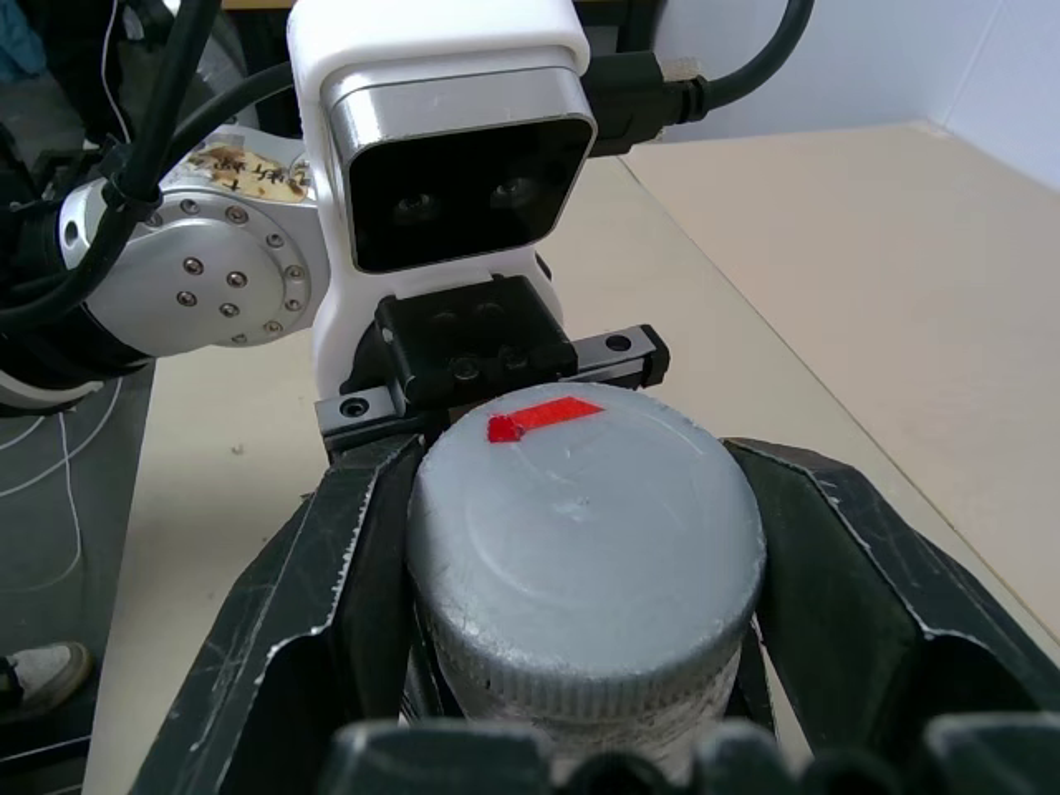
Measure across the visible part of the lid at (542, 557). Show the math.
Actual size ≈ 4.4 cm
Opposite edges: (410, 520), (749, 617)
Size in pixels = √((749 − 410)² + (617 − 520)²) = 353 px
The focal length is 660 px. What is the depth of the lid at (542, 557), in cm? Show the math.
Depth = focal length × actual size ÷ size in pixels = 660 × 4.4 ÷ 353 = 8.2 cm
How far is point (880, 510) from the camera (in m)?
0.07
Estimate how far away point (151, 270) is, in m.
0.19
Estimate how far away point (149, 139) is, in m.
0.13
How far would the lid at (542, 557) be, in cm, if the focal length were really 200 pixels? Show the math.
Depth = focal length × actual size ÷ size in pixels = 200 × 4.4 ÷ 353 = 2.5 cm
